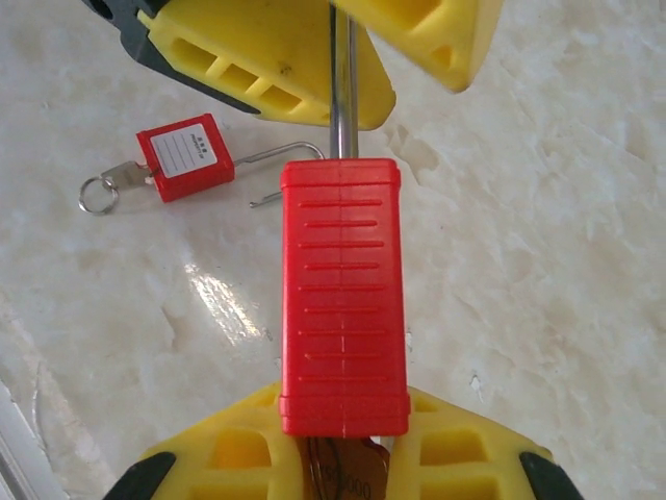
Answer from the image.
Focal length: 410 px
How broad is the white label, in meters? Format: JSON
Answer: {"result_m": 0.030}
